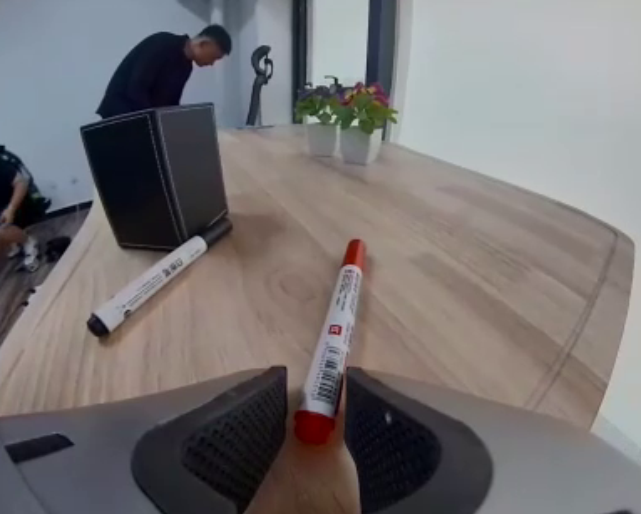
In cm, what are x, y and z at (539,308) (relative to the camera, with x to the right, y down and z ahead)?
(15.9, 3.9, 14.9)

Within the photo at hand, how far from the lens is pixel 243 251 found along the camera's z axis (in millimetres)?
207

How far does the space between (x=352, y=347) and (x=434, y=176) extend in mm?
394

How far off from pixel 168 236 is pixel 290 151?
44.7 centimetres

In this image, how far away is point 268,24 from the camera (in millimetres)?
1322

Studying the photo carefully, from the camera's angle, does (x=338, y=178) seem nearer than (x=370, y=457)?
No

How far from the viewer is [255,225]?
0.818ft

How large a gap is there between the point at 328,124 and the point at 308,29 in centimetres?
158.1

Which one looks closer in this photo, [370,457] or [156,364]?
[370,457]

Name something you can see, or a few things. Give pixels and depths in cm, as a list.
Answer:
- black square pen holder [154,178]: 16.4 cm
- black-capped white marker [158,280]: 15.7 cm

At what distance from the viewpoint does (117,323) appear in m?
0.129

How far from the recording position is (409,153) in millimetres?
598

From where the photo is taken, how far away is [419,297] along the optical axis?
0.539 feet

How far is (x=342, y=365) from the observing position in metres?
0.118

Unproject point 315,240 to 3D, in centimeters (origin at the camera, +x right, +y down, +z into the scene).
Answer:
(-0.4, -1.5, 22.5)

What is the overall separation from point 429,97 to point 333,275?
3.493 ft

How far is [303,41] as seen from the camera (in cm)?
142.0

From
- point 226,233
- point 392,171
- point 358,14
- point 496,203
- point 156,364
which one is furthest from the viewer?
point 358,14
